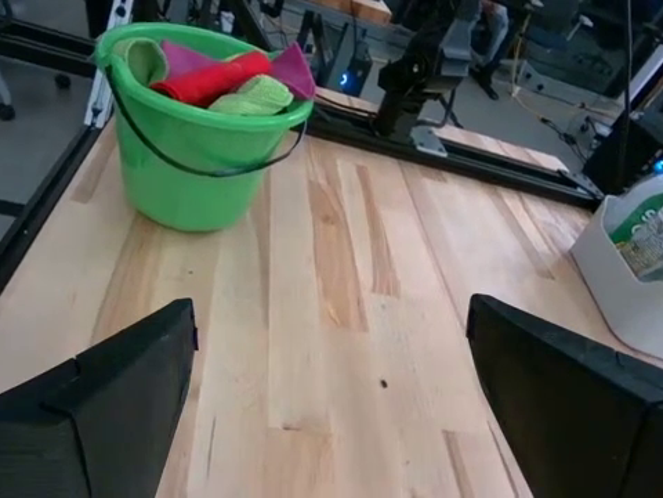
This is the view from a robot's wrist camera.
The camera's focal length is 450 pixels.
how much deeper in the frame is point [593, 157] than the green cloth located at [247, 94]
About 325.8 centimeters
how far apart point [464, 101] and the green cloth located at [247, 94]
About 394.8 centimeters
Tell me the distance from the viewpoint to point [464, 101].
About 389.9 centimeters
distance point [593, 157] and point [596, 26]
About 224.1 centimeters
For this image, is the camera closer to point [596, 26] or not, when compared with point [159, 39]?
No
